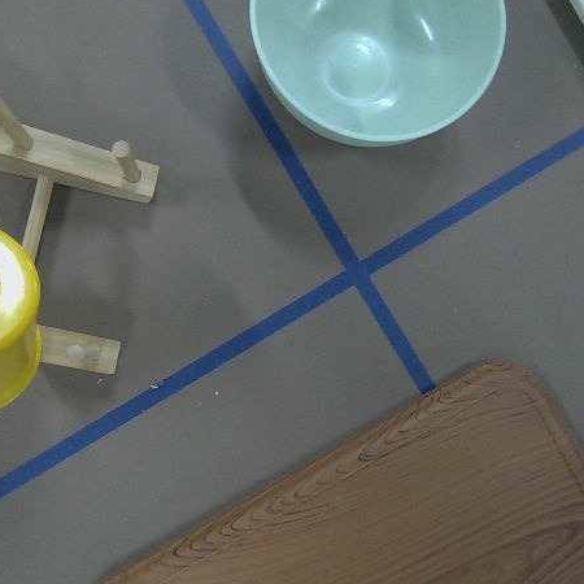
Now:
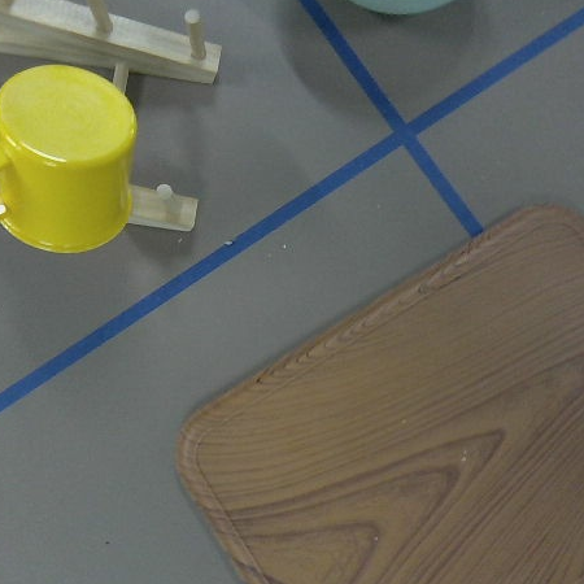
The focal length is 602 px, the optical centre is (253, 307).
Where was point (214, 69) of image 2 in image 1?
[150, 191]
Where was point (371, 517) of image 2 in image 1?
out of view
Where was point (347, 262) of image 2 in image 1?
[284, 415]
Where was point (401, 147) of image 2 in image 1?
[352, 287]
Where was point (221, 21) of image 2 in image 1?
[162, 132]
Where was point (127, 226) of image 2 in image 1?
[42, 366]
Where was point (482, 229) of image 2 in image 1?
[433, 385]
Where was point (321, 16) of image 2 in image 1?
[274, 134]
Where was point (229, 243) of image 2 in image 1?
[154, 387]
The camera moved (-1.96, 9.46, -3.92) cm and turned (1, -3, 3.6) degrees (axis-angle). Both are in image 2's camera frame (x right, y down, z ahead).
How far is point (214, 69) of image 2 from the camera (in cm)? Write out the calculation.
Match in image 1: (150, 191)
Lens distortion: small
Corrected for the turn = (150, 191) rotated by (-1, 3, -3.6) degrees = (176, 208)
Shift in y = 208 - 69 = 139 px
Pixels from centre = 208 - 307 = -99 px
Depth = (focal length * move down - pixels from centre * move ahead) / shift = (602 * 9.46 - (-99) * (-3.92)) / 139 = (5694.92 - 388.08) / 139 = 5306.84 / 139 = 38.2 cm
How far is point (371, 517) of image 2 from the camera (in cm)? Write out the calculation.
Match in image 1: out of view, so can't triangulate
Depth by eye ~ 35.7 cm
